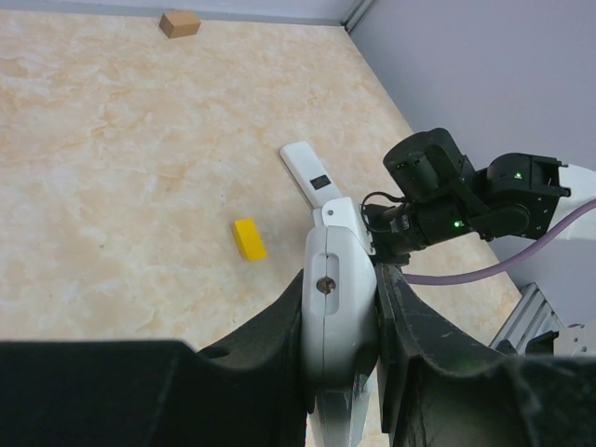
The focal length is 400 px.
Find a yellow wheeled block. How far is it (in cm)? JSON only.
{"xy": [246, 232], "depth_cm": 49.3}
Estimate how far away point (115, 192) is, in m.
0.436
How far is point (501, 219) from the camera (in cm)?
38.6
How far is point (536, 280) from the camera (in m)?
0.879
